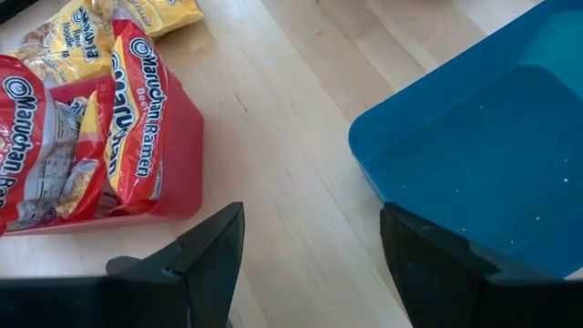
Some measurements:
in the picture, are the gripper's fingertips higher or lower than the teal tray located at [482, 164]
lower

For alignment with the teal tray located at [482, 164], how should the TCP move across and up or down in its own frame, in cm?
13.5 to the right and 2.3 down

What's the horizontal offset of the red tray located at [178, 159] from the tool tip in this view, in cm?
9.6 to the left

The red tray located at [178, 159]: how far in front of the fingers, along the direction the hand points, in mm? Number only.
113

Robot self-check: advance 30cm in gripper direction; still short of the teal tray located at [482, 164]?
no

